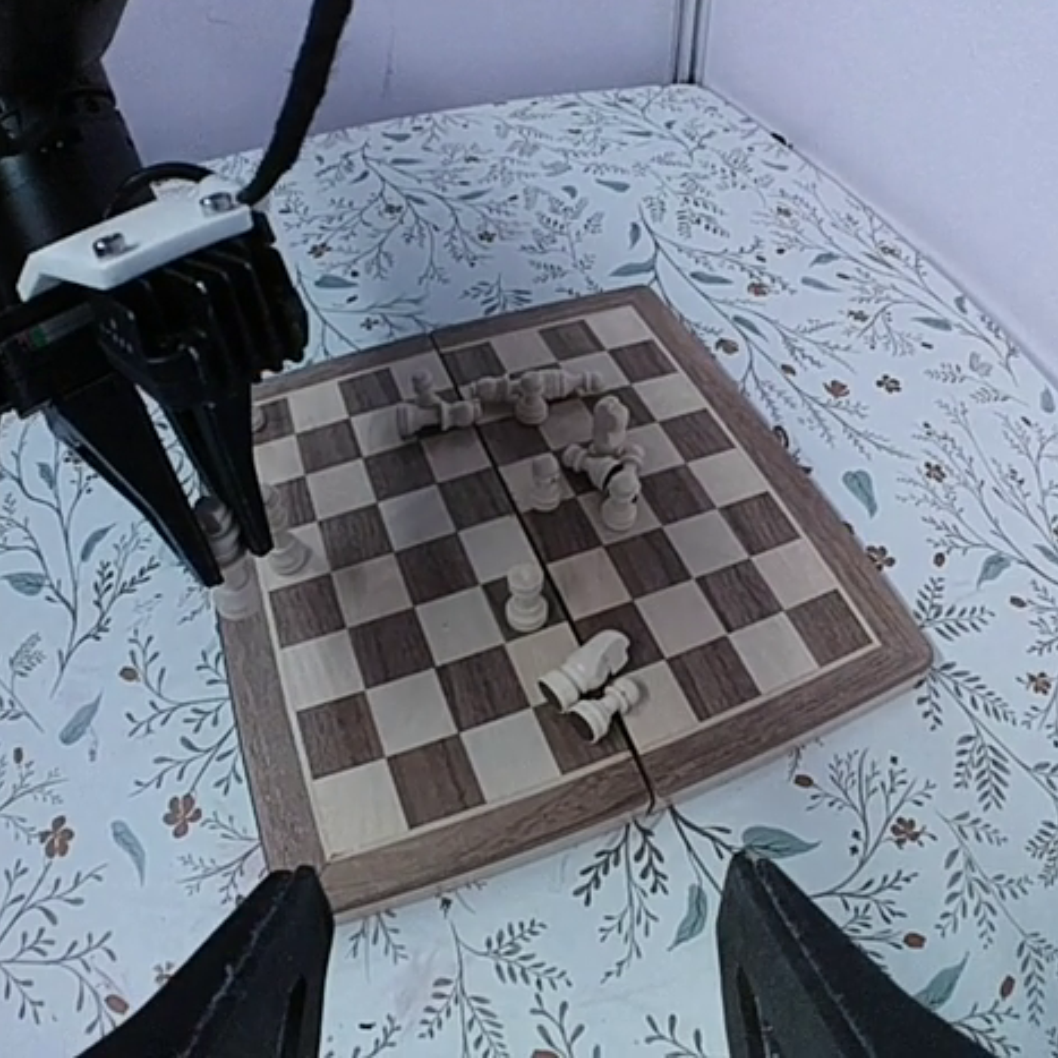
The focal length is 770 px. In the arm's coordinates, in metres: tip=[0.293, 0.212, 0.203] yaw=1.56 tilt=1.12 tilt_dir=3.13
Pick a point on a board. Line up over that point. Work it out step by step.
Board: pixel (411, 762)
Spot straight below the gripper: (518, 992)
Offset right in the image ~ -0.038 m
Offset up in the image ~ 0.086 m
Image right, in the arm's axes = (cos(yaw), sin(yaw)) = (cos(1.56), sin(1.56)) = (0.011, 1.000)
Image up, in the arm's axes = (-sin(yaw), cos(yaw)) = (-1.000, 0.011)
Move = offset right * image right + offset up * image up = -0.038 * (0.011, 1.000) + 0.086 * (-1.000, 0.011) = (-0.086, -0.037) m
Target = tip + move = (0.293, 0.212) + (-0.086, -0.037) = (0.207, 0.175) m
Length of the move = sqrt((-0.086)**2 + (-0.037)**2) = 0.094 m
Lined up before the move (within 0.02 m)? 0.094 >= 0.02, so no
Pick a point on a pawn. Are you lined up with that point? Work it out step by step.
Pawn: pixel (529, 606)
Spot straight below the gripper: (518, 992)
Offset right in the image ~ 0.008 m
Offset up in the image ~ 0.145 m
Image right, in the arm's axes = (cos(yaw), sin(yaw)) = (cos(1.56), sin(1.56)) = (0.011, 1.000)
Image up, in the arm's axes = (-sin(yaw), cos(yaw)) = (-1.000, 0.011)
Move = offset right * image right + offset up * image up = 0.008 * (0.011, 1.000) + 0.145 * (-1.000, 0.011) = (-0.145, 0.010) m
Target = tip + move = (0.293, 0.212) + (-0.145, 0.010) = (0.148, 0.222) m
Length of the move = sqrt((-0.145)**2 + 0.010**2) = 0.145 m
Lined up (within 0.02 m)? 0.145 >= 0.02, so no
